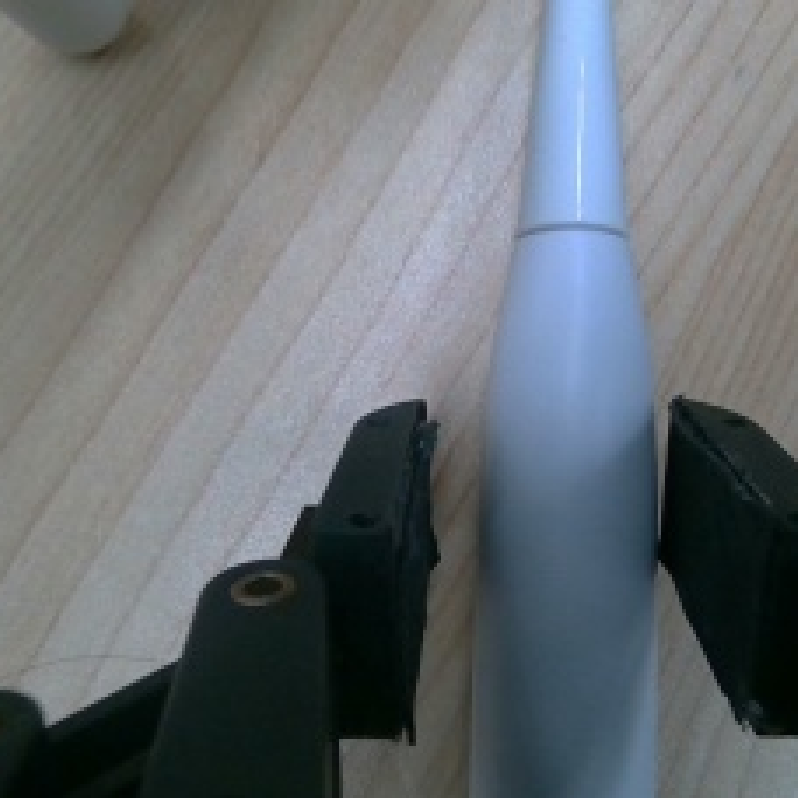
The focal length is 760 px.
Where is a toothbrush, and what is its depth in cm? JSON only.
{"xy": [565, 621], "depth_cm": 8.8}
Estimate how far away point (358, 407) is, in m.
0.12
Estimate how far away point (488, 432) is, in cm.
9.9
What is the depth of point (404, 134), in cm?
12.0
